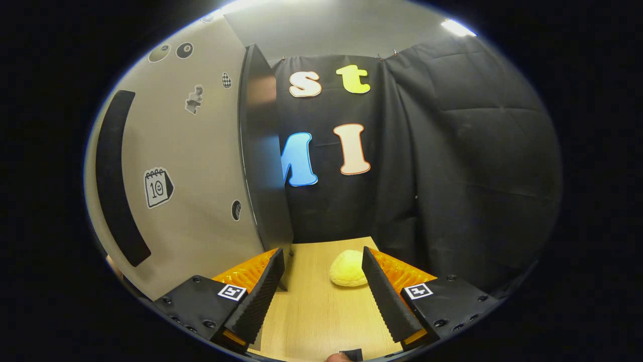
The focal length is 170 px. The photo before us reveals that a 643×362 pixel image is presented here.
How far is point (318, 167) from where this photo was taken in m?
0.771

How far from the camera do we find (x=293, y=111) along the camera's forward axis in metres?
0.733

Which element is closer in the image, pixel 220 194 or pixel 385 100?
pixel 220 194

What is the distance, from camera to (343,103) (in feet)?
2.509

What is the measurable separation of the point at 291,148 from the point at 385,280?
0.736 m

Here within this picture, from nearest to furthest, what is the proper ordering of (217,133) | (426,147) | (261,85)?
(217,133), (261,85), (426,147)

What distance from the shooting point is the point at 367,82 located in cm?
76.9

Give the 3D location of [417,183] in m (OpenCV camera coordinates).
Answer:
(0.486, -0.010, 0.713)

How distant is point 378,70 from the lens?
748 mm

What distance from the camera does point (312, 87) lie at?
0.741 m

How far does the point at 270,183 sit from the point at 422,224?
0.751 meters

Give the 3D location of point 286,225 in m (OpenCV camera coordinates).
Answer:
(-0.140, 0.177, 0.588)

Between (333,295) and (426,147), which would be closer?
(333,295)

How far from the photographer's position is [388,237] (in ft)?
2.711

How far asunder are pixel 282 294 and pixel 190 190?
501 millimetres

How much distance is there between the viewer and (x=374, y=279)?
0.097 m

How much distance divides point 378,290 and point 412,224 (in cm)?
84.0

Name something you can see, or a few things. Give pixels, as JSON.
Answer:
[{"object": "table", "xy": [314, 322]}]
